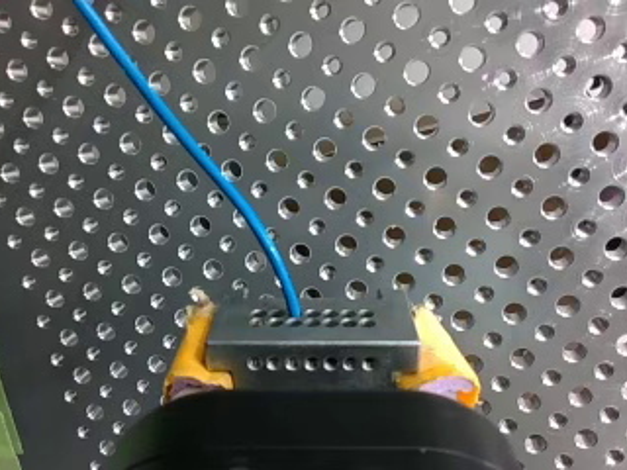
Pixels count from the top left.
Camera-to-perforated counter @ (520, 196) range? Tell me briefly.
Answer: About 22.6cm from the camera.
i need the depth for the grey connector @ (312, 343)
Tell me briefly.
Answer: I'd say 11.8cm.
Between point (110, 347) and point (377, 206), which is nearer the lens? Tell me briefly.
Answer: That would be point (377, 206).
What is the depth value of point (118, 100)? Tell me briefly.
Answer: Estimated at 24.5cm.
